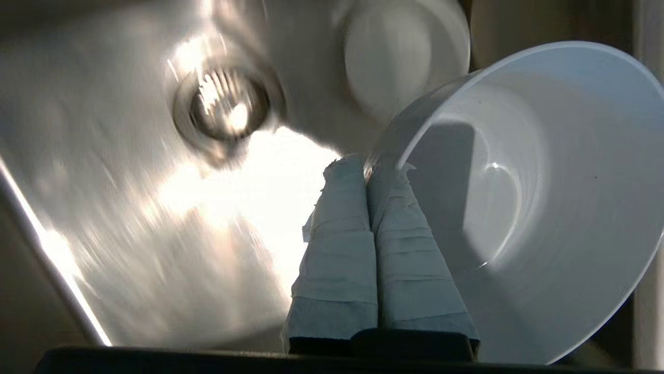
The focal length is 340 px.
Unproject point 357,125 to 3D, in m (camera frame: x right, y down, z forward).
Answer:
(0.028, -0.076, 0.411)

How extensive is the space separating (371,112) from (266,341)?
32.3 cm

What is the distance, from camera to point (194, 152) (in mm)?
394

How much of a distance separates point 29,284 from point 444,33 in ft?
1.75

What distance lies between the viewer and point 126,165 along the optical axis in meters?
0.38

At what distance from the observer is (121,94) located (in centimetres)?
35.9

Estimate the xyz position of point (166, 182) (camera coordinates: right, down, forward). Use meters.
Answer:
(-0.200, -0.007, 0.397)

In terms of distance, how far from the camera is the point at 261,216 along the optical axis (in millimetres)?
420

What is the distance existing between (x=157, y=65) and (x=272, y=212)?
20.8cm

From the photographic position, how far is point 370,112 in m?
0.41

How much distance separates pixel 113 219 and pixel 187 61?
20.7 cm

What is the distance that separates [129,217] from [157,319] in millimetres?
142

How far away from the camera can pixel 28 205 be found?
378 millimetres

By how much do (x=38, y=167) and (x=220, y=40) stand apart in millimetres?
246

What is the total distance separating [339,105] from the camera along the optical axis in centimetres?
40.2

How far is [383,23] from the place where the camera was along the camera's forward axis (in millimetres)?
376

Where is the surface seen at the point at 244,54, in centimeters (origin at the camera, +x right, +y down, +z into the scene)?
(-10.0, -14.8, 36.9)

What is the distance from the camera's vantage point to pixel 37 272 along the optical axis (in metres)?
0.38
